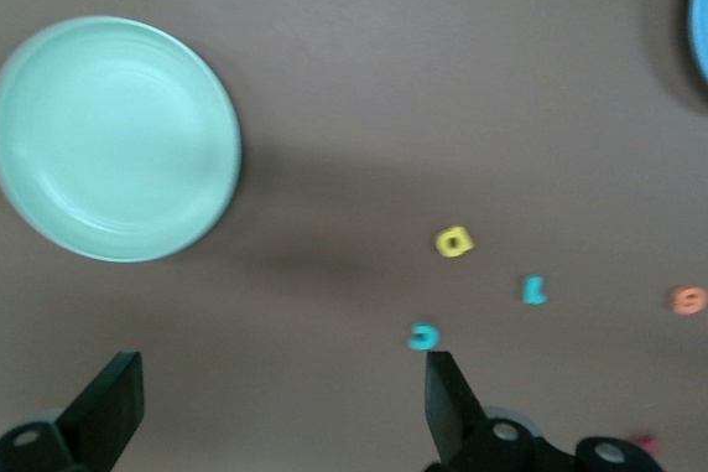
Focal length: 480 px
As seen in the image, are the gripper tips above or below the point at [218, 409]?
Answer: above
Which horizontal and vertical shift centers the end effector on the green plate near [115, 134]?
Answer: 16 cm left, 8 cm up
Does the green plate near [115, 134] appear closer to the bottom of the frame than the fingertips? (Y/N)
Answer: N
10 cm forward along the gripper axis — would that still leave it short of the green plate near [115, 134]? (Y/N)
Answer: Y
